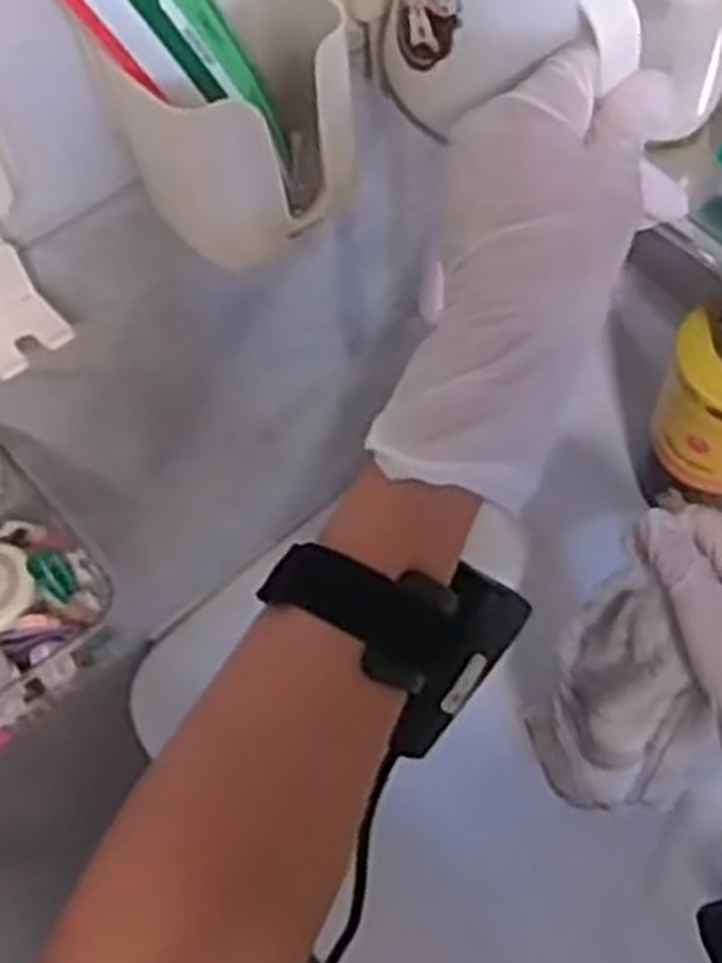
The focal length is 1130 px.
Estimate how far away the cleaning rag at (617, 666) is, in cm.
61.9
